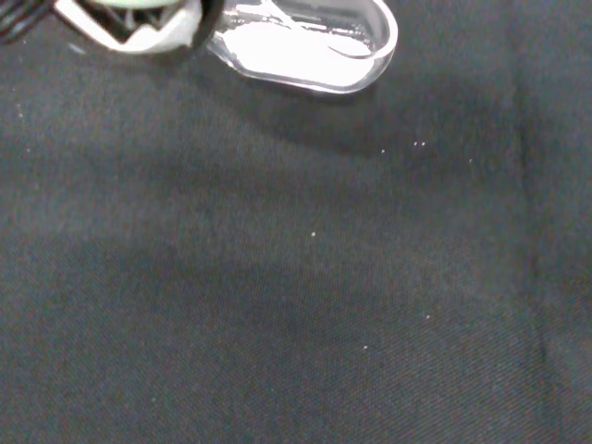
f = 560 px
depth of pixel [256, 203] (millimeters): 161
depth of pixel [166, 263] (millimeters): 151
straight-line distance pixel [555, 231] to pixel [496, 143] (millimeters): 33
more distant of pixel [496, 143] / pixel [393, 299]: pixel [496, 143]
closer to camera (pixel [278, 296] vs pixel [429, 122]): pixel [278, 296]
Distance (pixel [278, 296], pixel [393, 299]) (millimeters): 30
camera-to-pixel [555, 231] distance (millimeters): 156
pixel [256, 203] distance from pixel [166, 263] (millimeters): 30
